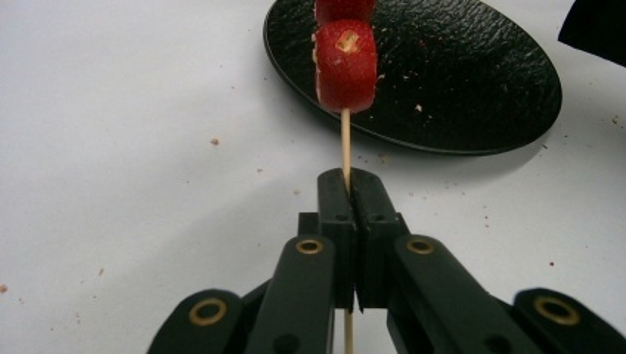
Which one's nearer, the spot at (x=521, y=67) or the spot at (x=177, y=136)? It's the spot at (x=177, y=136).
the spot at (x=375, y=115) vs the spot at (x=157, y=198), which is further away The spot at (x=375, y=115) is further.
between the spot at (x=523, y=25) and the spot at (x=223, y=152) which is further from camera the spot at (x=523, y=25)
